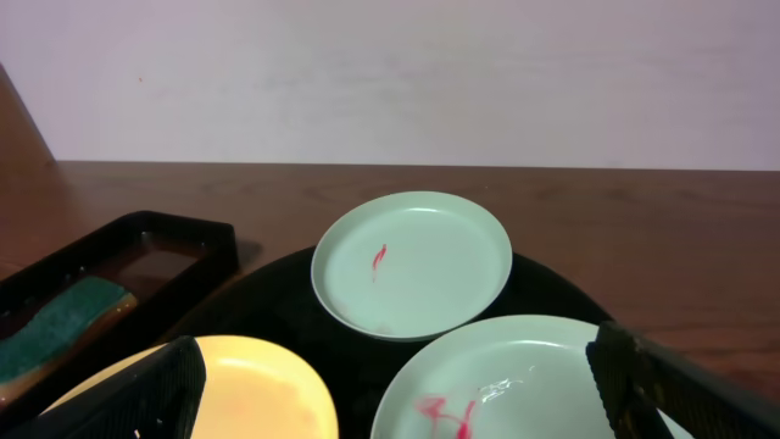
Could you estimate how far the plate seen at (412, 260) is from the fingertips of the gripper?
approx 291 mm
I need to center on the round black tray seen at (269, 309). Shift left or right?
Left, as far as I can tell.
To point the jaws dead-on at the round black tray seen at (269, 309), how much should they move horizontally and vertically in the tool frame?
You'd move 109 mm left and 157 mm down.
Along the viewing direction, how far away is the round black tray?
Around 364 mm.
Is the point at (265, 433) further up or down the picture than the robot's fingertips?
The point at (265, 433) is further down in the picture.
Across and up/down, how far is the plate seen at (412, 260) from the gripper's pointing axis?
You'd move 24 mm right and 126 mm down.
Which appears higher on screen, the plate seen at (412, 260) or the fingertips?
In the photo, the plate seen at (412, 260) appears higher than the fingertips.
